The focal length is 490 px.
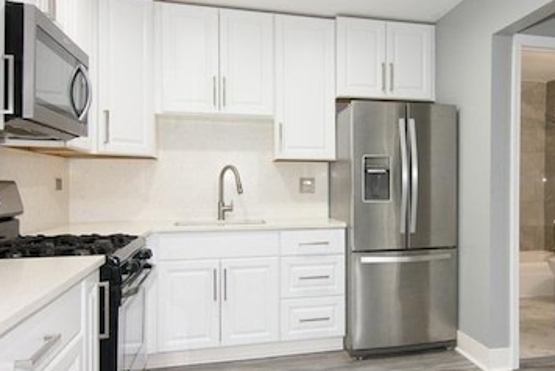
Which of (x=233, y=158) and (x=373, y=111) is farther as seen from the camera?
(x=233, y=158)

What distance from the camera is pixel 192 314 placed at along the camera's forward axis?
3293mm

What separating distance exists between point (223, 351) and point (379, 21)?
8.63 feet

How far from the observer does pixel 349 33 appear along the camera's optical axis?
3.63 m

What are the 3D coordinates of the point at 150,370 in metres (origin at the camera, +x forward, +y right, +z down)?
(3.30, -0.79, 1.19)

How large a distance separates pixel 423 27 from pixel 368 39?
1.51ft

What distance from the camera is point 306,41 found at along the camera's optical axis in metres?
3.67

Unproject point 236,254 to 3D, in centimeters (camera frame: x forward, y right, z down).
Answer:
(333, -25, 46)

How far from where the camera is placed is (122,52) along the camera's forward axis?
11.1 feet

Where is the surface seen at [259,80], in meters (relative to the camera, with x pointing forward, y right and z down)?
(3.65, -0.11, -0.76)

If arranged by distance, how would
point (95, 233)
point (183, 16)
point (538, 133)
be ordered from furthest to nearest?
point (538, 133) > point (183, 16) > point (95, 233)

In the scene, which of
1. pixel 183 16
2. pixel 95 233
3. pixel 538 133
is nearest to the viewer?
pixel 95 233

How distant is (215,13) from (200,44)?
25 centimetres

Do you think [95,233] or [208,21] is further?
[208,21]

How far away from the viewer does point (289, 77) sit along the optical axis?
365 cm

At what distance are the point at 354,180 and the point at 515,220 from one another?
1.08m

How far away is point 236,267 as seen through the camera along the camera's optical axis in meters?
3.33

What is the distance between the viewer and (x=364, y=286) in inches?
129

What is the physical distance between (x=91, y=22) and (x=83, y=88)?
0.99 meters

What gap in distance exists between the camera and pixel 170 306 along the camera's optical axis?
328 centimetres

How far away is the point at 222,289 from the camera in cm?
331

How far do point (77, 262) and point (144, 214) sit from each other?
6.81 ft
